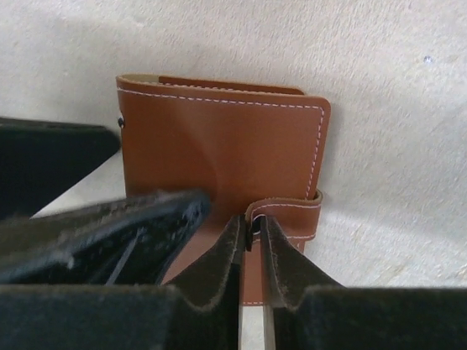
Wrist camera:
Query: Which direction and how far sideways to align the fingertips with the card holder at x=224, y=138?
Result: 1.1 cm left
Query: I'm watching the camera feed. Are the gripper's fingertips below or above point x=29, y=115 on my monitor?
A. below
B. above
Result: A
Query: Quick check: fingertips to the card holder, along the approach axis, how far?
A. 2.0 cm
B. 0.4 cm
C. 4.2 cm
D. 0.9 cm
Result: A
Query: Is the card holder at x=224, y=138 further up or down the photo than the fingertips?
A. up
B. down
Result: A
